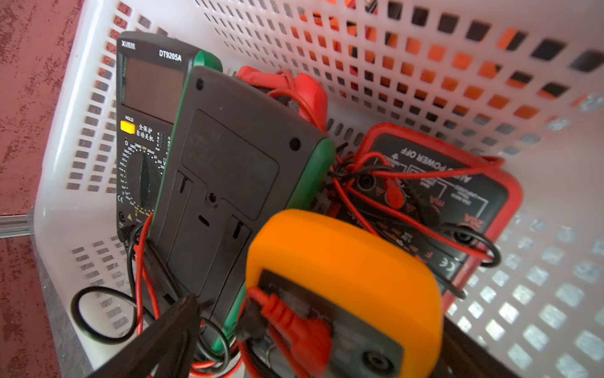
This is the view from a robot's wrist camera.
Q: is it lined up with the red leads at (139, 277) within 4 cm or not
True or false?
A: false
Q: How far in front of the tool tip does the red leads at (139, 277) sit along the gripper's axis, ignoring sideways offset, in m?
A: 0.030
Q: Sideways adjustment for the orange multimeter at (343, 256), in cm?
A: right 1.3
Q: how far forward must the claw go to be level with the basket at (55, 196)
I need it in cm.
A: 10.4
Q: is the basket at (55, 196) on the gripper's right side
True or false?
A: false
